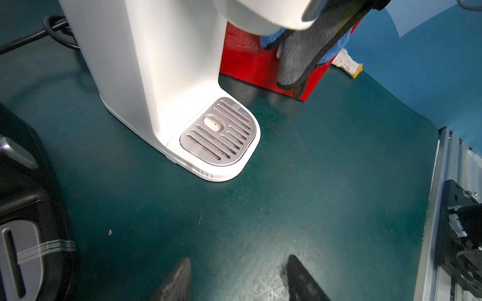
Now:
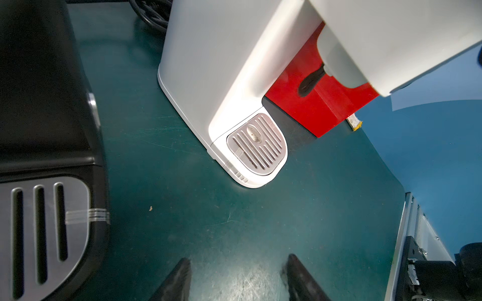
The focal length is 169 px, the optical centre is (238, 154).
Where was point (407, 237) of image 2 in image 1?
[445, 182]
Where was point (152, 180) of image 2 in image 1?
[109, 203]
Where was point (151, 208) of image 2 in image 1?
[110, 232]
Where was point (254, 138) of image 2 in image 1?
[218, 127]
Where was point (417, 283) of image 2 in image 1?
[464, 234]
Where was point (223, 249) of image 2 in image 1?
[197, 253]
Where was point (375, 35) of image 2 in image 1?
out of view
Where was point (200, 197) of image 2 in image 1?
[165, 206]
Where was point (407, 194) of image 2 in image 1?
[441, 130]
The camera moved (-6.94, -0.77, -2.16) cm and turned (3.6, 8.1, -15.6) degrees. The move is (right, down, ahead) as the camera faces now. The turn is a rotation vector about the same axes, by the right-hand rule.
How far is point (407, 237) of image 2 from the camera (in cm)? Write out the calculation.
In image 1: (445, 182)
Lens distortion: small, but non-square pixels can throw off triangulation
Depth ≈ 37.4 cm
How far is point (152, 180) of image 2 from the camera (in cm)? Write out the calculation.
In image 1: (109, 203)
Lens distortion: small
Without the rotation = (109, 203) rotated by (-3.6, -8.1, 15.6) degrees = (52, 176)
Parallax in x = 52 - 152 = -100 px
Pixels from centre = 52 - 238 = -186 px
Depth = (focal length * move right - pixels from centre * move ahead) / parallax = (169 * (-6.94) - (-186) * (-2.16)) / (-100) = (-1172.86 - 401.76) / (-100) = -1574.62 / (-100) = 15.7 cm
